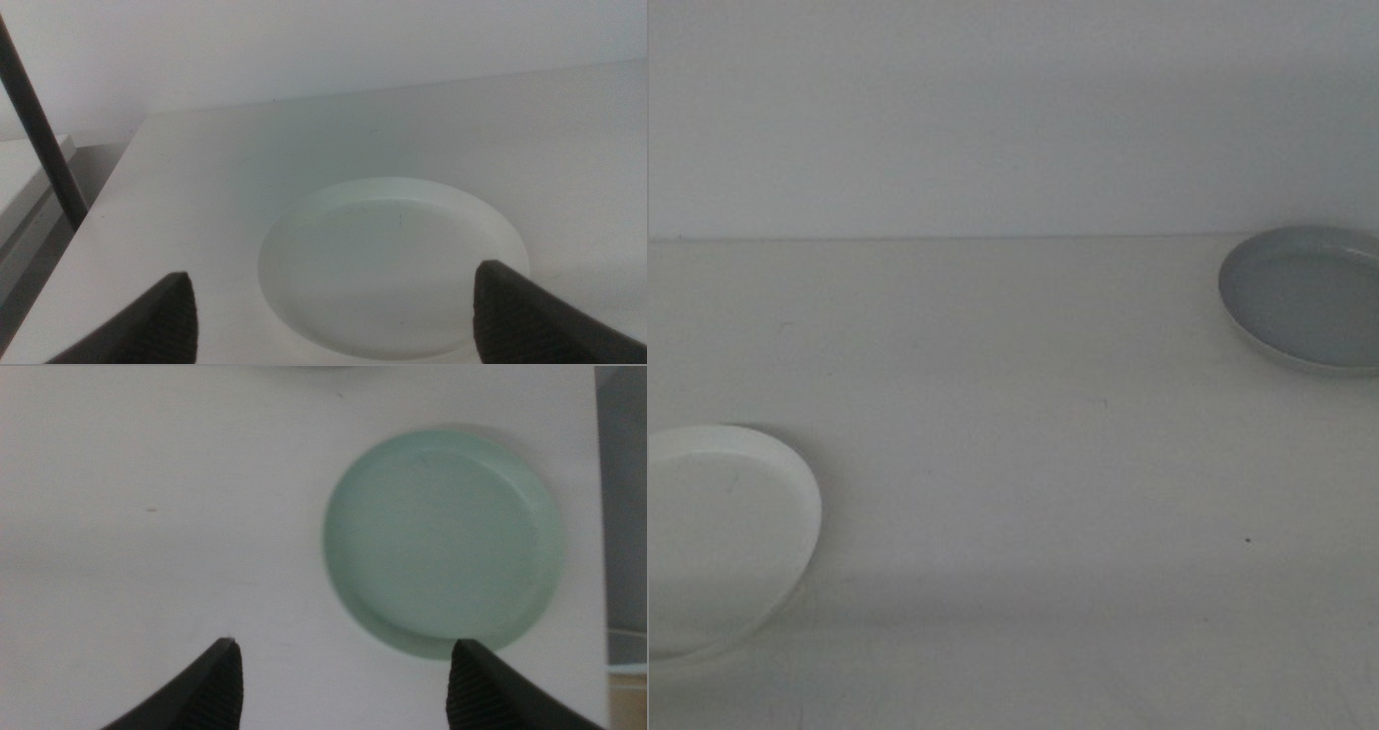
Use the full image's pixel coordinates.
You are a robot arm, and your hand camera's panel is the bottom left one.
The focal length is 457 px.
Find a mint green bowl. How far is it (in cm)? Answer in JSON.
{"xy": [443, 543], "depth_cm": 37.3}
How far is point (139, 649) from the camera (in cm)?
34.7
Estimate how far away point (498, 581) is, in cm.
36.6
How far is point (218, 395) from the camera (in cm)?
40.2
